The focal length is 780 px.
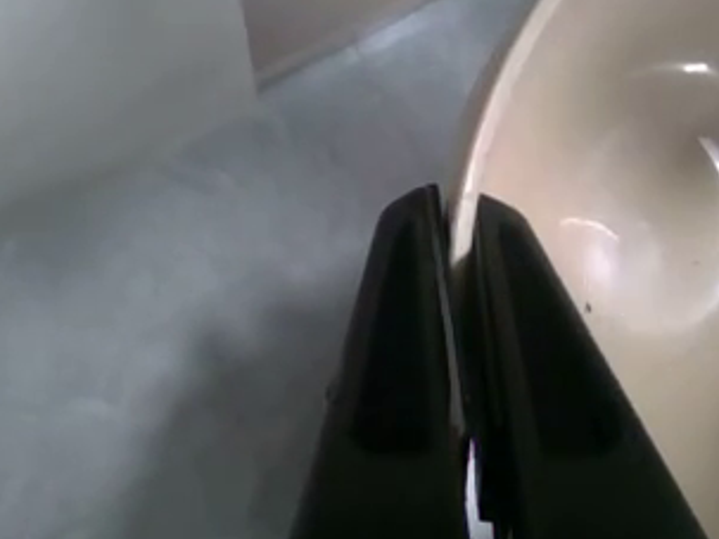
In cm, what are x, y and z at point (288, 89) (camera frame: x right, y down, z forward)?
(-6.8, -17.6, 75.2)

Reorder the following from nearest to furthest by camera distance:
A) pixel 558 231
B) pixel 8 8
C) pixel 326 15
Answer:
pixel 558 231 < pixel 8 8 < pixel 326 15

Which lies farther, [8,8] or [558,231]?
[8,8]

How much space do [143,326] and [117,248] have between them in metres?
0.076

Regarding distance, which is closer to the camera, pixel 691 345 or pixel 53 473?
pixel 691 345

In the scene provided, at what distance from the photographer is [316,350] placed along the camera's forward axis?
0.731 meters

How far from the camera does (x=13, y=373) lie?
71.1 cm

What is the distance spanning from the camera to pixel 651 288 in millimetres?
173

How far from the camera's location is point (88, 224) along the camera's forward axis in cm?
71.4

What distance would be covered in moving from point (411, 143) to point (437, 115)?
0.040m

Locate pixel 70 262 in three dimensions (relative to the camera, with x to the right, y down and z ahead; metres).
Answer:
(-0.263, -0.007, 0.716)

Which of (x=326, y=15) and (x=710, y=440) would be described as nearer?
(x=710, y=440)

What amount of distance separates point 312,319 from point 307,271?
45mm

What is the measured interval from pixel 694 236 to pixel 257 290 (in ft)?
1.917

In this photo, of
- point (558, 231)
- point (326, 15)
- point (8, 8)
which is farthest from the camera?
point (326, 15)

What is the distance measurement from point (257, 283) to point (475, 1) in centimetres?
36.3

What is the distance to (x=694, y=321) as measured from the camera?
17.5cm

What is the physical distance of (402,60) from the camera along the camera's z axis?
768 millimetres

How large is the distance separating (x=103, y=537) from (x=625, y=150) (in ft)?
2.218

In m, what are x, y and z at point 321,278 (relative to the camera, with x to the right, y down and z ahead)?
(-0.035, 0.009, 0.739)

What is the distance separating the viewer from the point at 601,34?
0.491 feet

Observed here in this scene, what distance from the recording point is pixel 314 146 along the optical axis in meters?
0.750

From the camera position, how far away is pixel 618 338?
0.562ft
